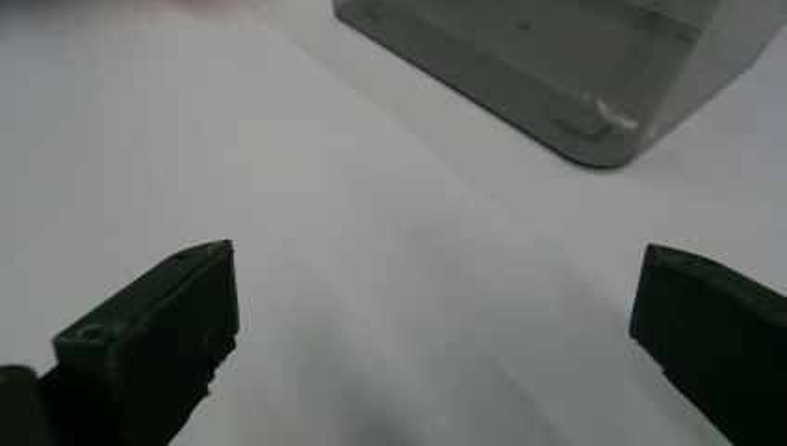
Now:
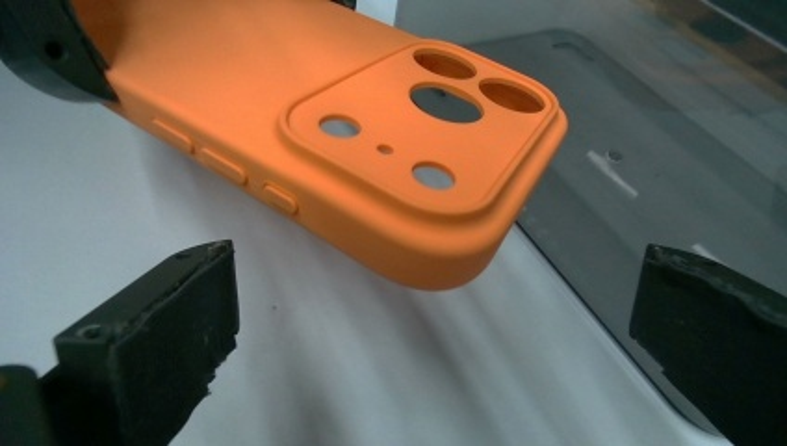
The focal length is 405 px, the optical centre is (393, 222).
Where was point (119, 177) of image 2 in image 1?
[157, 116]
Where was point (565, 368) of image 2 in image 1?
[486, 155]
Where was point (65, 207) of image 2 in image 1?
[128, 138]
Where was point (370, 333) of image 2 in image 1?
[342, 161]
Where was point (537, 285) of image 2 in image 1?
[462, 115]
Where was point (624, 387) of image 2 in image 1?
[532, 158]
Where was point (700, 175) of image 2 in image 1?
[600, 25]
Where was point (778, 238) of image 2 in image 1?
[666, 51]
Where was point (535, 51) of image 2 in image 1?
out of view
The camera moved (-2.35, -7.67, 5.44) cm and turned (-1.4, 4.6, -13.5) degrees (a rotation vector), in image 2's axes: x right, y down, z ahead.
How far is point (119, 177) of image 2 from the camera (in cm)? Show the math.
In image 1: (157, 116)
Lens distortion: small
Corrected for the turn = (157, 116) rotated by (1.4, -4.6, 13.5) degrees = (144, 41)
Parallax in y = 41 − 177 = -136 px
Pixels from centre = 41 − 222 = -181 px
Depth = (focal length × move down − pixels from centre × move ahead) ÷ parallax = (405 × (-7.67) − (-181) × 5.44) ÷ (-136) = (-3106.35 − (-984.64)) ÷ (-136) = -2121.71 ÷ (-136) = 15.6 cm
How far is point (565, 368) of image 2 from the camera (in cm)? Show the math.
In image 1: (486, 155)
Lens distortion: small
Corrected for the turn = (486, 155) rotated by (1.4, -4.6, 13.5) degrees = (467, 166)
Parallax in y = 166 − 368 = -202 px
Pixels from centre = 166 − 222 = -56 px
Depth = (focal length × move down − pixels from centre × move ahead) ÷ parallax = (405 × (-7.67) − (-56) × 5.44) ÷ (-202) = (-3106.35 − (-304.64)) ÷ (-202) = -2801.71 ÷ (-202) = 13.9 cm
